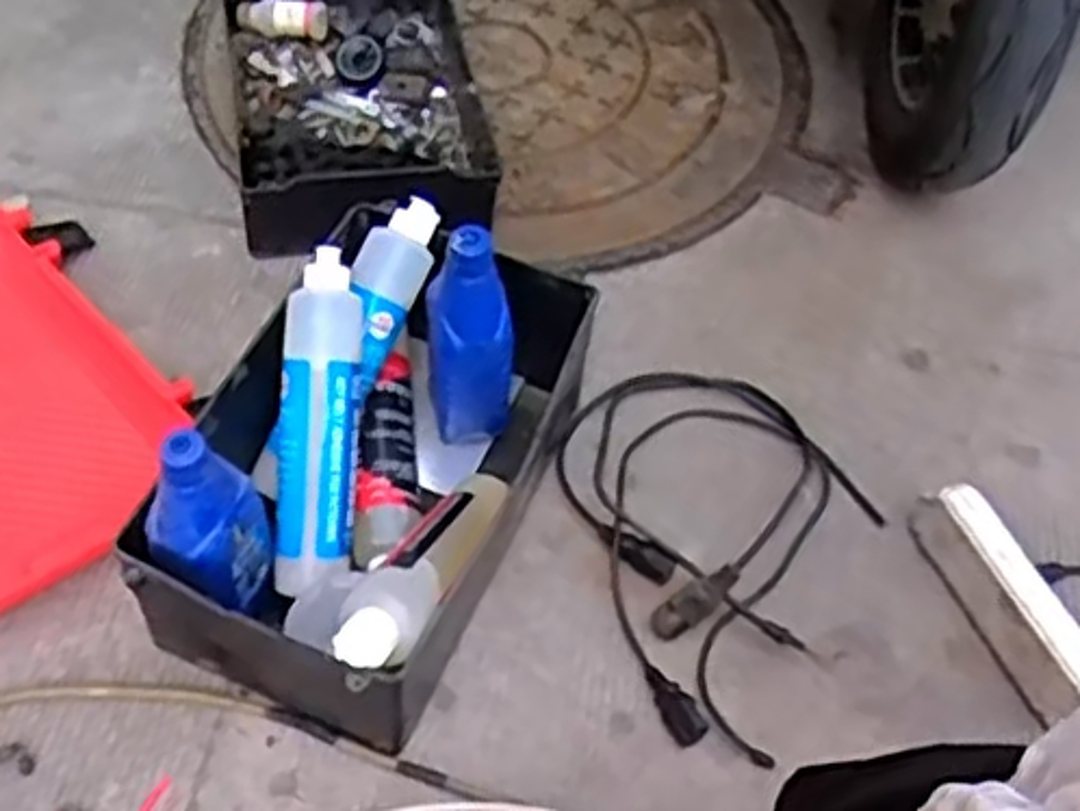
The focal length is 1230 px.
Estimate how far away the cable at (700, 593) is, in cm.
87.4
